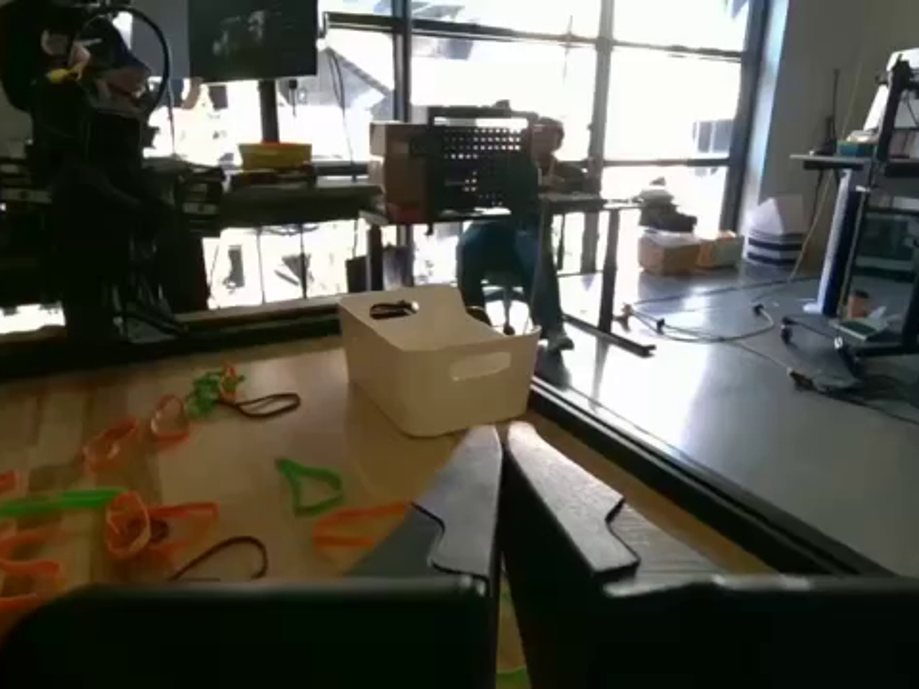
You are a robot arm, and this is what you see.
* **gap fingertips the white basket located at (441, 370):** 15.4 inches
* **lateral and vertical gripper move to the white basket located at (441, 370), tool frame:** 0.6 inches to the left, then 5.4 inches down
